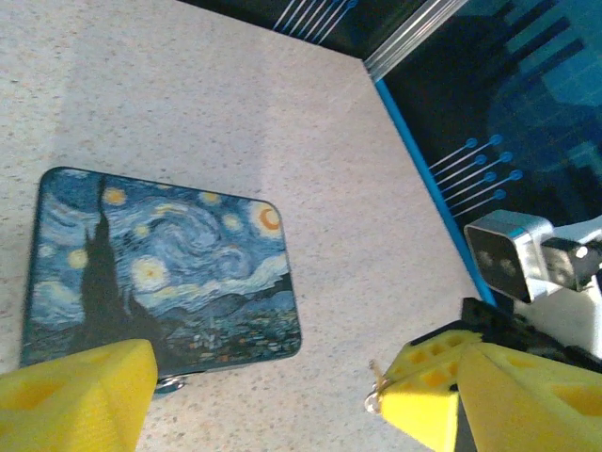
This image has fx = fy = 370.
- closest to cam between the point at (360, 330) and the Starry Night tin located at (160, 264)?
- The Starry Night tin located at (160, 264).
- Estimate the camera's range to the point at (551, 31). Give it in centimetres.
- 58.5 centimetres.
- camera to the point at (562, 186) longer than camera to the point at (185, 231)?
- Yes.
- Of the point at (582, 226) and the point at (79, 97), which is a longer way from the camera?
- The point at (79, 97).
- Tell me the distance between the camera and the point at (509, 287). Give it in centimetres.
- 19.8 centimetres.
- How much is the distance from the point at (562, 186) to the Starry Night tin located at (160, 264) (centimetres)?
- 64.0 centimetres.
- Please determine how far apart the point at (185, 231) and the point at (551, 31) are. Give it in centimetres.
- 66.7 centimetres.
